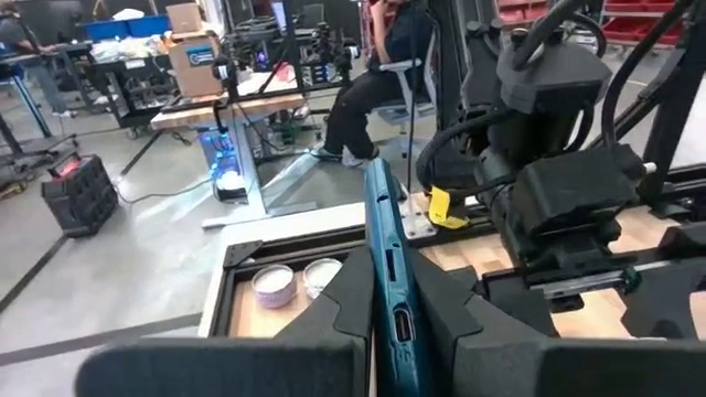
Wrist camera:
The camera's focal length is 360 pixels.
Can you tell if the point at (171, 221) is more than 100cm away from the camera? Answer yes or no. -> Yes
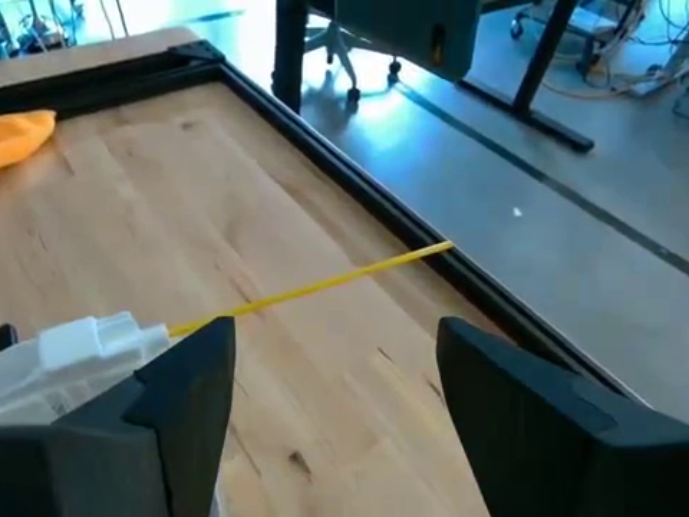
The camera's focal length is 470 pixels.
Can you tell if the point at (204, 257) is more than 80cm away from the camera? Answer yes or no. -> No
